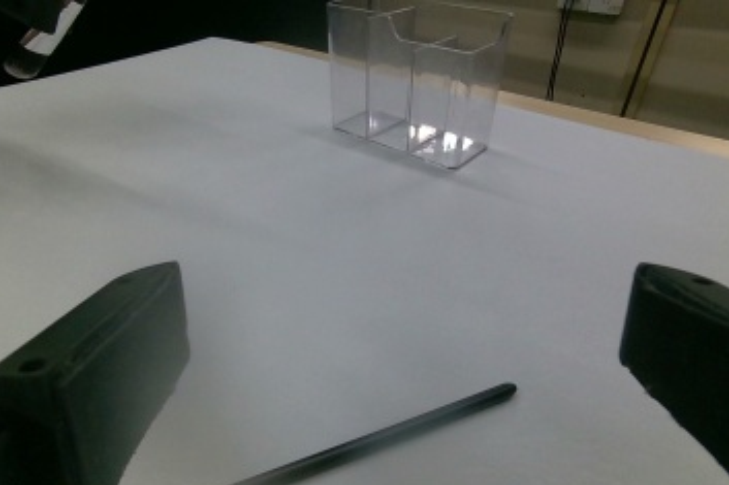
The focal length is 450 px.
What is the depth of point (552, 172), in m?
0.335
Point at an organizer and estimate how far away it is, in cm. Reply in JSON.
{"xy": [416, 50], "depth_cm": 30.4}
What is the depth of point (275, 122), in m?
0.407
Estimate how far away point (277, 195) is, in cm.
30.8
